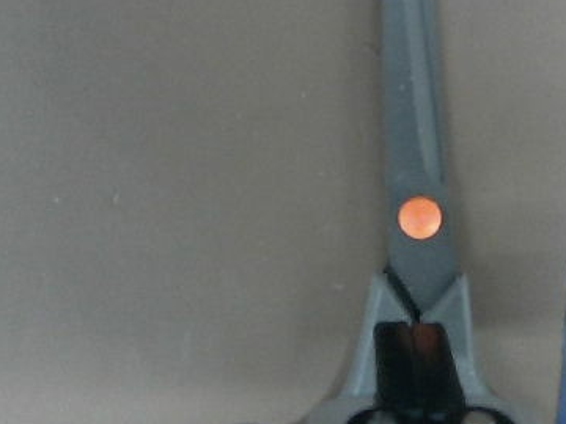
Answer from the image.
(1) In the actual world, the surface at [497, 277] is how far from the surface at [186, 138] (metres)?
Solution: The distance is about 0.082 meters.
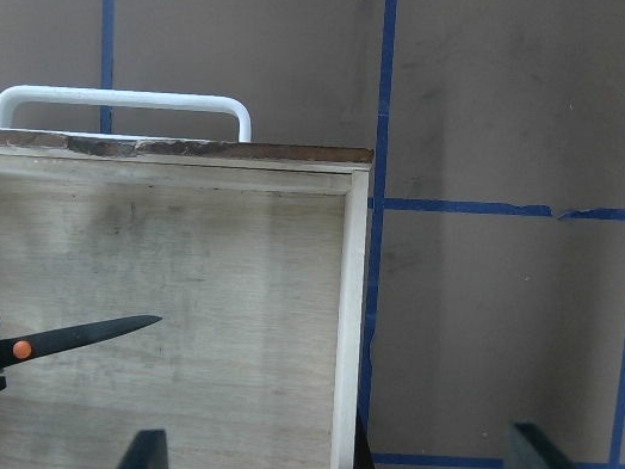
(2) In the actual world, the surface at [144, 47] is how far from the surface at [478, 140] (metres)?
Solution: The distance is about 0.300 meters.
